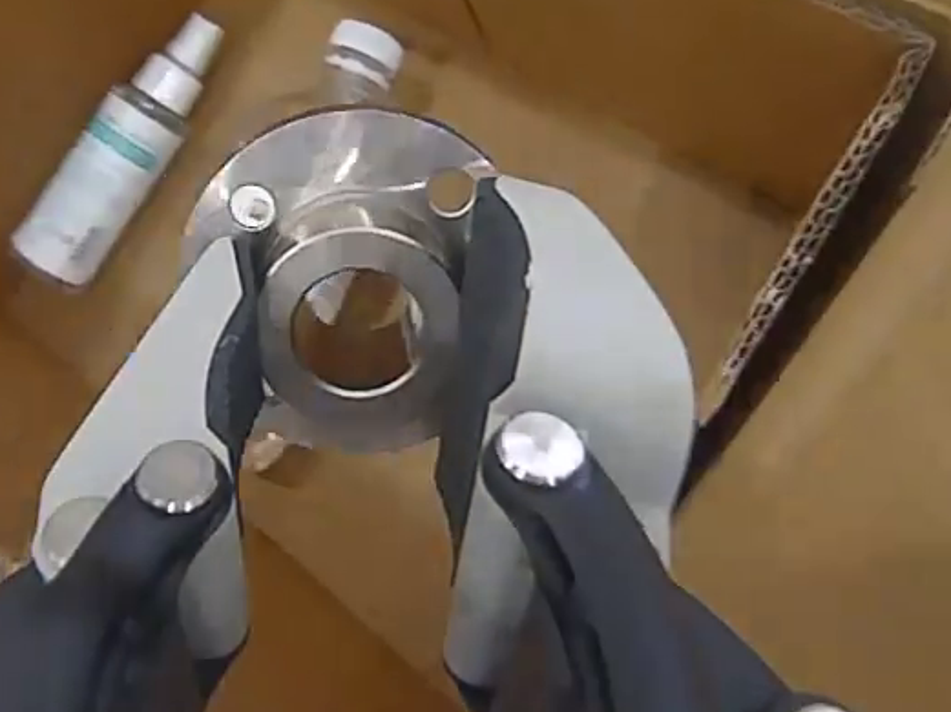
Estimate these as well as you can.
width of the spray bottle at pixel (119, 148) in scene: 3.9 cm
nearer of the round metal fitting at pixel (347, 325) and the spray bottle at pixel (119, 148): The round metal fitting
true distance the spray bottle at pixel (119, 148) to the round metal fitting at pixel (347, 325): 28.4 cm
physical length of the spray bottle at pixel (119, 148): 13.8 cm
